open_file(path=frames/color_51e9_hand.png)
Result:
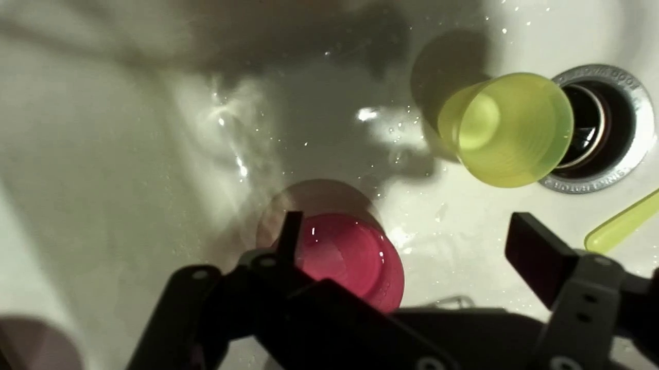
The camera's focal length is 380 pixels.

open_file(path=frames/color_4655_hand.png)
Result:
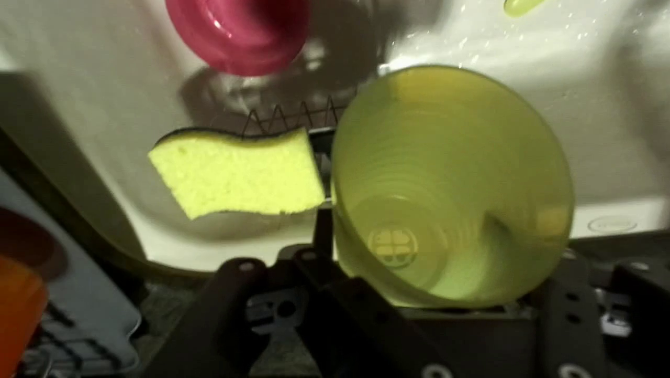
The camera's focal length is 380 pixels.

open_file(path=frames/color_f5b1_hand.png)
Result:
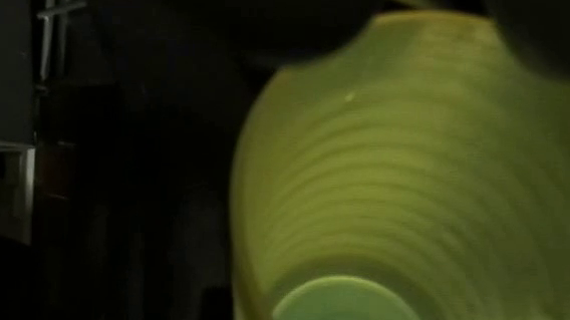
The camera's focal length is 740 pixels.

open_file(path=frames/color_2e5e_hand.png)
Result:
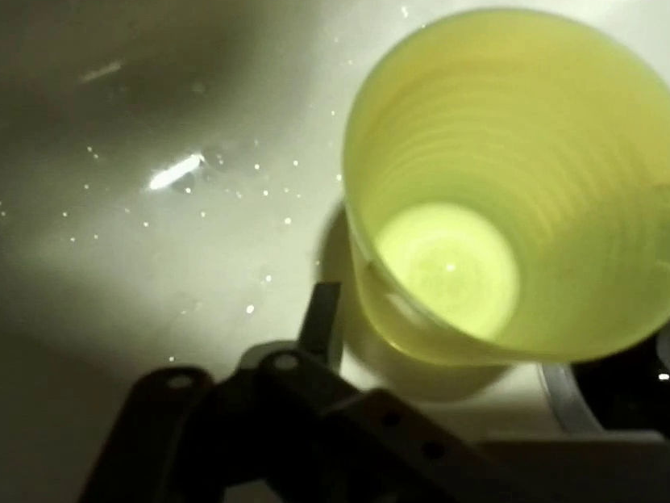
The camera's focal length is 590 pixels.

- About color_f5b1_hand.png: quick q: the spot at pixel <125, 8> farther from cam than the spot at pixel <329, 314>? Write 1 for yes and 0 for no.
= 1
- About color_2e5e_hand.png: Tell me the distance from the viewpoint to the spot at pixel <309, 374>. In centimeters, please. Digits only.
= 11.3
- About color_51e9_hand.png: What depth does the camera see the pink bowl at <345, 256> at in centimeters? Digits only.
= 33.5
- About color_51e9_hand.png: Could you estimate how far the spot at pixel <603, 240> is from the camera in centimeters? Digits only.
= 34.4
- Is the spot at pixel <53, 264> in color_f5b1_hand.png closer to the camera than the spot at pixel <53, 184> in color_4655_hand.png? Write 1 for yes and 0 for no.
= 0
